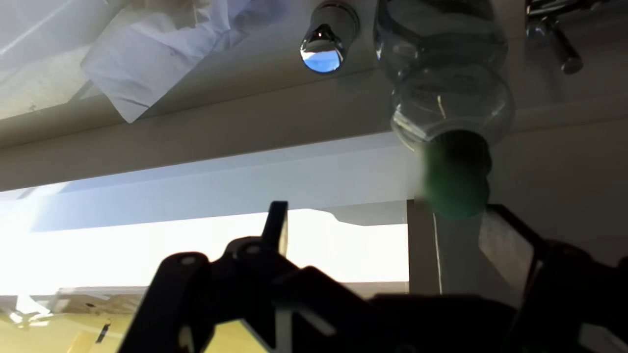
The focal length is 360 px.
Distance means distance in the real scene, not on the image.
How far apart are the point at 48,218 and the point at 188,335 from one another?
0.552 meters

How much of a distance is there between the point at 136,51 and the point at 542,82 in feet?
1.200

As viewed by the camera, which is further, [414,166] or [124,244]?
[124,244]

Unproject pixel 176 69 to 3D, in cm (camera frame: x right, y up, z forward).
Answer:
(-14.1, 10.8, 36.1)

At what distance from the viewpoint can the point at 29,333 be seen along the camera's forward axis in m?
1.360

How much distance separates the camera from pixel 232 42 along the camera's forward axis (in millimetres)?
350

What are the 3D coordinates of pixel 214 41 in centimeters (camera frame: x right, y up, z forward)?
(-9.5, 12.6, 33.2)

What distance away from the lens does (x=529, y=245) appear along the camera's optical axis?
4.98 inches

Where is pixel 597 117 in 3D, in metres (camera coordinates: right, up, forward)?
(0.209, 0.045, 0.269)

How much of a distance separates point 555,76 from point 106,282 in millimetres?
808

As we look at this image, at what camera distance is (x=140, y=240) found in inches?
22.21

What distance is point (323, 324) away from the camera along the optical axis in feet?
0.264

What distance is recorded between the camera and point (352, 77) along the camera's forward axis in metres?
0.381

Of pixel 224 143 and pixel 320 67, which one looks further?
pixel 224 143

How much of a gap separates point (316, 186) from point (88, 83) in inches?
12.40

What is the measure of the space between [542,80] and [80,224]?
0.579m

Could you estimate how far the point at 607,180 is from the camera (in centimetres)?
24.2

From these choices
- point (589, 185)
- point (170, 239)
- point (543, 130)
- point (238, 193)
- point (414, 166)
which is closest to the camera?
point (589, 185)

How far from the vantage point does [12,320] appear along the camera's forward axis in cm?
134.9

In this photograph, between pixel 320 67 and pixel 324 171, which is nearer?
pixel 320 67

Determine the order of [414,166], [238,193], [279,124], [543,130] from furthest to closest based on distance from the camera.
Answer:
1. [238,193]
2. [279,124]
3. [414,166]
4. [543,130]

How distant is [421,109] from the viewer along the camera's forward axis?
0.587 feet

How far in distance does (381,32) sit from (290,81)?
0.184 m
